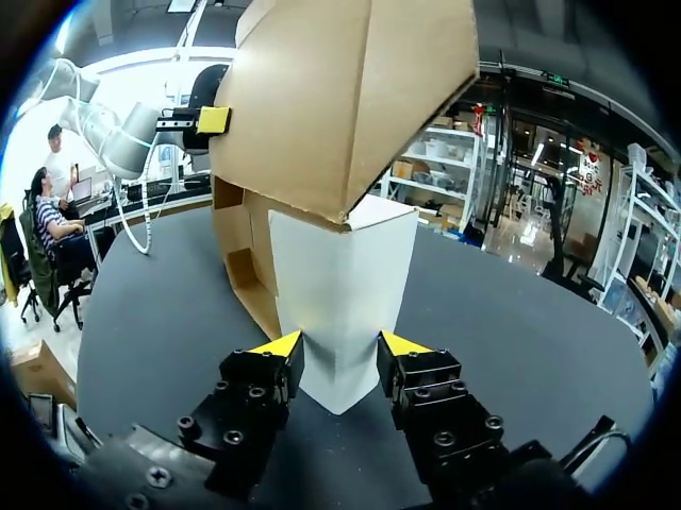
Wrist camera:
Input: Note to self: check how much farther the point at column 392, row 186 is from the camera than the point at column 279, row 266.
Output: 112.3 inches farther.
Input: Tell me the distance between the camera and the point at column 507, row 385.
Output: I'd say 5.4 inches.
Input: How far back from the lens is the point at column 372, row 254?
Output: Around 3.4 inches.
